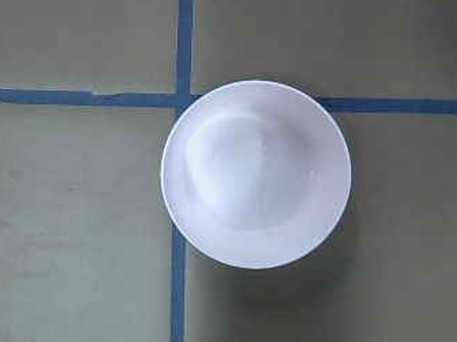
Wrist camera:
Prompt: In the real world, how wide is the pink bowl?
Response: About 12.7cm.

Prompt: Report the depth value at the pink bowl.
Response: Around 44.6cm.

